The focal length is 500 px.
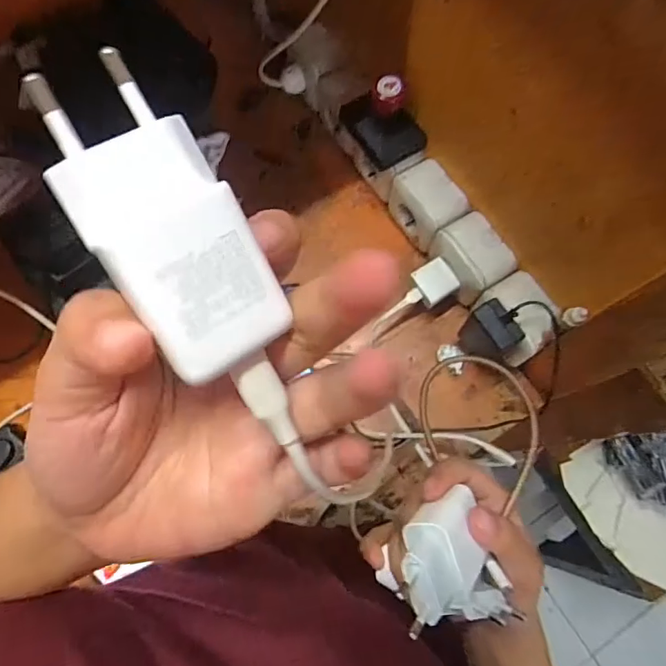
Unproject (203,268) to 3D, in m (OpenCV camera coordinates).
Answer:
(-0.030, -0.015, 0.115)

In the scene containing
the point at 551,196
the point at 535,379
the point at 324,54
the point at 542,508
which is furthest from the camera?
the point at 542,508

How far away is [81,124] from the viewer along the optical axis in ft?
2.032

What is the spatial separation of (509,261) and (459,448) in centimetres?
21.1

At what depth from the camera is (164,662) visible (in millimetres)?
210

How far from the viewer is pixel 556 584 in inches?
48.19

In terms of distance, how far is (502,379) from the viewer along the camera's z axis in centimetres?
56.8

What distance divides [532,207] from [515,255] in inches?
2.68

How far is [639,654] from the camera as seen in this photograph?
3.775ft

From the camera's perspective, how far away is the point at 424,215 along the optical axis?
55.9 centimetres

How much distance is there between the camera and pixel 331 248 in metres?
0.618

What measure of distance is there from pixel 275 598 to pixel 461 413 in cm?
36.9

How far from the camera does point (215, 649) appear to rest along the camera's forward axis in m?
0.221

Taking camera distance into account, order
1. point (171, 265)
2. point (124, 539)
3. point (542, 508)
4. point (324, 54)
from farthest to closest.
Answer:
point (542, 508), point (324, 54), point (124, 539), point (171, 265)

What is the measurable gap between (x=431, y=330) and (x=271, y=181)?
282 millimetres

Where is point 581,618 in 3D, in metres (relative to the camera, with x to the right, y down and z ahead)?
(0.577, 0.659, 1.200)

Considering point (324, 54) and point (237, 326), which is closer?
point (237, 326)

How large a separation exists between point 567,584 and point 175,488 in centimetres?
131.1

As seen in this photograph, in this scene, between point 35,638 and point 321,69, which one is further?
point 321,69

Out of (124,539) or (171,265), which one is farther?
(124,539)

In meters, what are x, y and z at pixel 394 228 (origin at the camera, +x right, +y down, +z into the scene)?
(0.076, -0.133, 0.623)

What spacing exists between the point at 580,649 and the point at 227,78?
1436 mm

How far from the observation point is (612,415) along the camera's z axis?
54.6 centimetres
